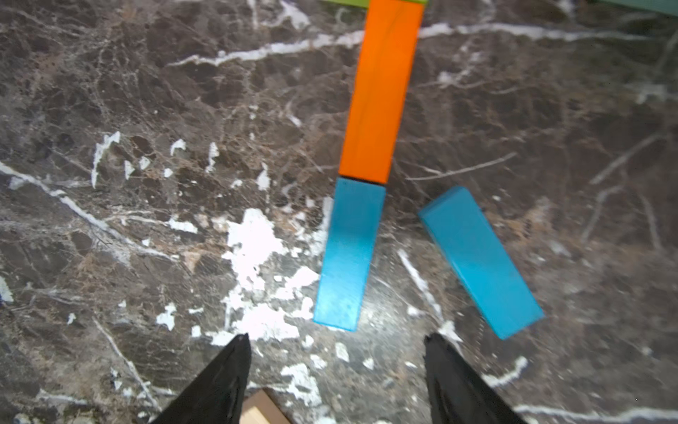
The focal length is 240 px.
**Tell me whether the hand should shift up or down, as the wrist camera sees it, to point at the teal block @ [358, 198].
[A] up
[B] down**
A

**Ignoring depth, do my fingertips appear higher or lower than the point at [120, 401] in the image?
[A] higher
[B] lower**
A

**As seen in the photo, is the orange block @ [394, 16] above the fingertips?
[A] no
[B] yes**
B

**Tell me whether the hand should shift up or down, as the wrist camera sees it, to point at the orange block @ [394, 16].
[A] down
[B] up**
B

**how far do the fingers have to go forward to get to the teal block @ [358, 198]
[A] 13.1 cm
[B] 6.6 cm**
B

